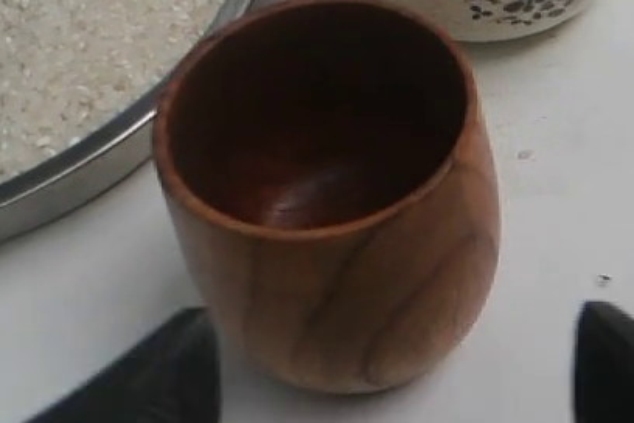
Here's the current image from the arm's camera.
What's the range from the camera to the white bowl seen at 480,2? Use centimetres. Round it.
23 centimetres
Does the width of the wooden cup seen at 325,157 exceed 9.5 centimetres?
no
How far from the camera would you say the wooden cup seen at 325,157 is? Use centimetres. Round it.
20 centimetres
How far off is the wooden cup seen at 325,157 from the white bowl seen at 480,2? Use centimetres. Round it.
7 centimetres
